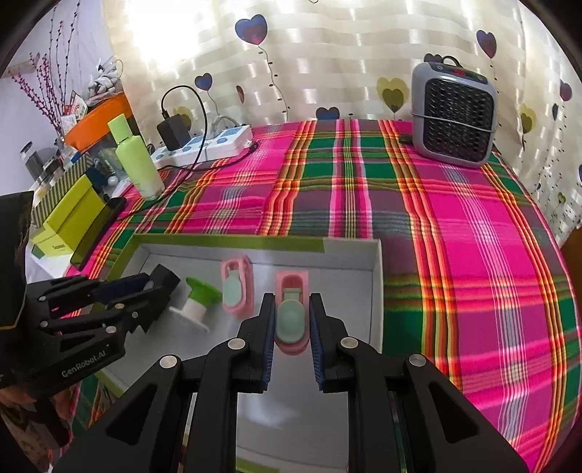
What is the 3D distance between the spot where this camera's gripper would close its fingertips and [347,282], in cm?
5.0

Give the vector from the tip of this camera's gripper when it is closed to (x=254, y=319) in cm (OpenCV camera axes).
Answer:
(-1.7, -0.3, -3.5)

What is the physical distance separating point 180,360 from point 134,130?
61.3cm

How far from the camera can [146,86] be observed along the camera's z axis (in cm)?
36.6

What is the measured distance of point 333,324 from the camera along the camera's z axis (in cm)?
9.1

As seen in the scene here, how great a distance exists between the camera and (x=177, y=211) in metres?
0.268

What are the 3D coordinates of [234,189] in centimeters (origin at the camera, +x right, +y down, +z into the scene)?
(-6.8, -6.7, 26.4)

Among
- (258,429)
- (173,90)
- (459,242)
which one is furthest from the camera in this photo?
(173,90)

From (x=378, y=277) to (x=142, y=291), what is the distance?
16.8cm

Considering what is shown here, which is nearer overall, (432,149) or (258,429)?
(258,429)

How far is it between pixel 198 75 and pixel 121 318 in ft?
1.681

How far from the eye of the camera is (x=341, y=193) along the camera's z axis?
0.222m

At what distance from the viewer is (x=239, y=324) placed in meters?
0.154

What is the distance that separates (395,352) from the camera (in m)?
0.118

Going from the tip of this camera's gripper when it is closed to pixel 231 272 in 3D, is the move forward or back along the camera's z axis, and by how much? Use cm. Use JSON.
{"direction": "forward", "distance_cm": 3.2}

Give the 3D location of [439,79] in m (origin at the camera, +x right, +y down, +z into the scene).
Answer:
(0.164, -0.180, 0.151)

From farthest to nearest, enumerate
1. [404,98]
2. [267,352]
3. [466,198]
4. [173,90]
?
[173,90]
[404,98]
[466,198]
[267,352]

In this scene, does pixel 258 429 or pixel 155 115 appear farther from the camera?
pixel 155 115

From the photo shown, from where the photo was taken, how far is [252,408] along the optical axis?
0.113 metres

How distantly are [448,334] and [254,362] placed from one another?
129mm

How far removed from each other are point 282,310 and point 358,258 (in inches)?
2.76

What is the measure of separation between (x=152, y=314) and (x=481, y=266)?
0.904 feet

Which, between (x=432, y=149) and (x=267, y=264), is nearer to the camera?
(x=267, y=264)

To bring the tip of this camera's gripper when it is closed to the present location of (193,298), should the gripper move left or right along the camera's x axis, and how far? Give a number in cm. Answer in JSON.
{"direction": "left", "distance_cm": 6.8}

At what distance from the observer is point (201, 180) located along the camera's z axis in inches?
11.99

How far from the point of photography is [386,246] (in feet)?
0.561

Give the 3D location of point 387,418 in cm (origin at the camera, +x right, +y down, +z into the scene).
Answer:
(2.6, 4.7, 4.2)
